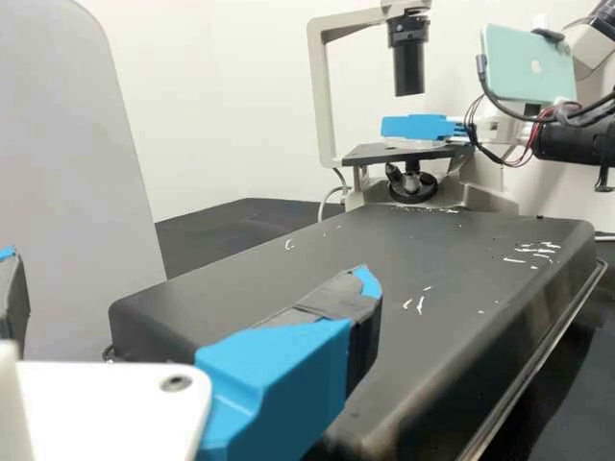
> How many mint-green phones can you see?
There is one mint-green phone.
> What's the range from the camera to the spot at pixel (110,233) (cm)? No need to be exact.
36
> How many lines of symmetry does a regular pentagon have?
Five lines
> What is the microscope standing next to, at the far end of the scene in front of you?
A large black case-like box
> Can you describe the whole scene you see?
A large black box-like object with scuffed white marks on top stretches away from you, with a pale microscope at its far end. A mint-coloured phone is mounted at the upper right near some cables and wires, against a white wall. Blue and dark gripper fingers show in the foreground, and a pale grey panel stands on the left.
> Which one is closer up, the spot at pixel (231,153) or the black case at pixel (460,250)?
black case at pixel (460,250)
